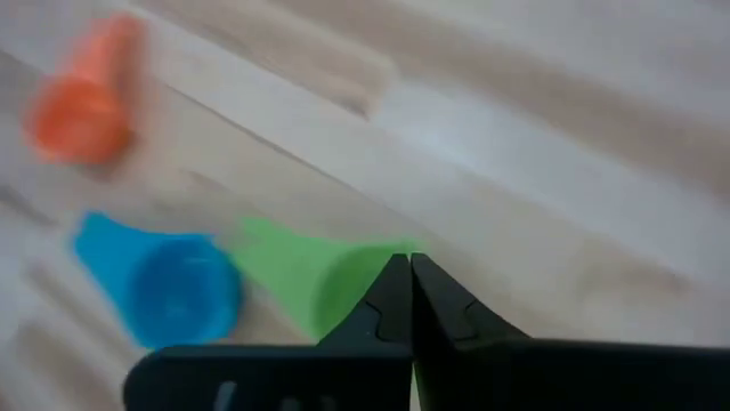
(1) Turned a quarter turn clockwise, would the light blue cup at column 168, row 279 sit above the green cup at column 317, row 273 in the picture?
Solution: yes
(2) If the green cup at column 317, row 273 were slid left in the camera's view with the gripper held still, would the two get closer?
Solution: no
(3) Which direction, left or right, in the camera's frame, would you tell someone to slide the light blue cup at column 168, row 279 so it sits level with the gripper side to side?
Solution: right
